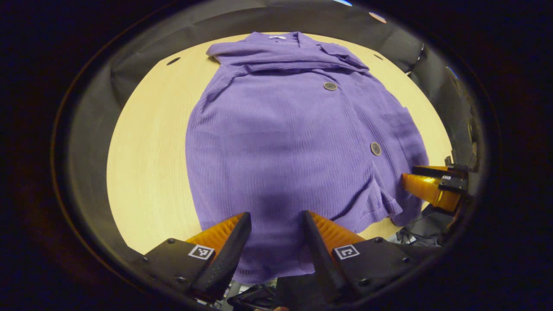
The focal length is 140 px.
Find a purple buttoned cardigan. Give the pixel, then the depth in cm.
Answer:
[293, 142], 15.4 cm

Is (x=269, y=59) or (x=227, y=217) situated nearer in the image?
(x=227, y=217)

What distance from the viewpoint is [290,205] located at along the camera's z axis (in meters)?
0.134

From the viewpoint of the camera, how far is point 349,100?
17.6 cm

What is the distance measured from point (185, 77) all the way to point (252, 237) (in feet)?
1.199

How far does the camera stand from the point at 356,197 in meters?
0.133

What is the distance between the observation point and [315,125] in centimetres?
16.2

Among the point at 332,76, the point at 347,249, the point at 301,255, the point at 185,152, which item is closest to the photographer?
the point at 347,249

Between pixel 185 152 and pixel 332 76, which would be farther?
pixel 332 76

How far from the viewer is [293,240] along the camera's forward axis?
12.2 centimetres

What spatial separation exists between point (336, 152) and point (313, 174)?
1.64 inches

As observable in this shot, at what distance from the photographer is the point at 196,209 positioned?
5.03 inches

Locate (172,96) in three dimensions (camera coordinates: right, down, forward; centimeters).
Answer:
(-20.9, -14.1, 18.9)

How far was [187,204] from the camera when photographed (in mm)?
130

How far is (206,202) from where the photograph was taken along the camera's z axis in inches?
5.14

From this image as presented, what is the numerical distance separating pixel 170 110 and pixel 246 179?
199 mm

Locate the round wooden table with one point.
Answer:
(147, 147)

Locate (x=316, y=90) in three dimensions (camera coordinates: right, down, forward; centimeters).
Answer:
(6.2, -12.1, 18.5)

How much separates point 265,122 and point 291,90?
0.077 meters
